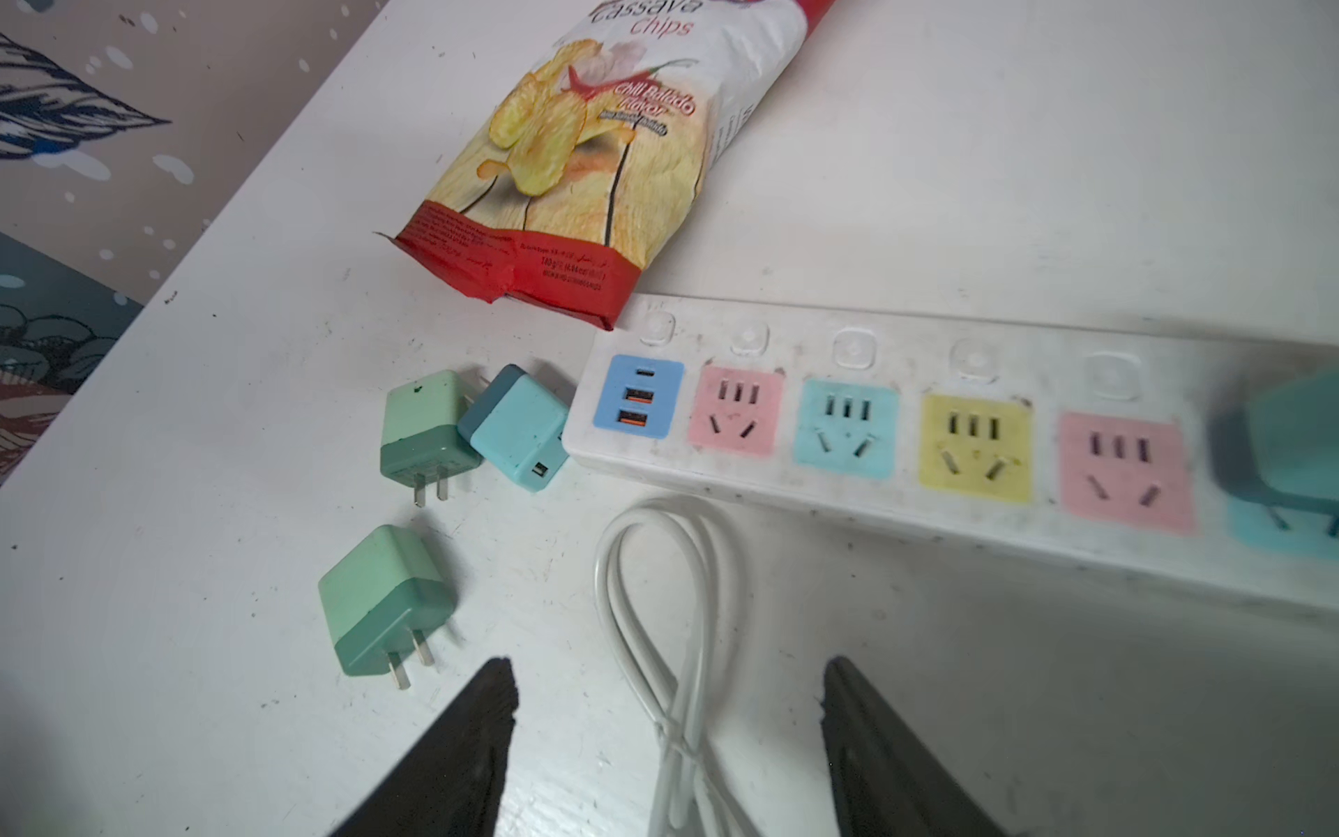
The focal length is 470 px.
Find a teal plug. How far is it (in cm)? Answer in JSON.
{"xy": [513, 423], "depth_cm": 21.8}
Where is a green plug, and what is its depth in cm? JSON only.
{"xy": [388, 600], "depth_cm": 19.8}
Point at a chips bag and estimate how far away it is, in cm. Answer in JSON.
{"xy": [560, 201], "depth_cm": 23.0}
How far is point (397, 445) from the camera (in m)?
0.23
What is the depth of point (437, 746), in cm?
7.0
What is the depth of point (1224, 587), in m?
0.13
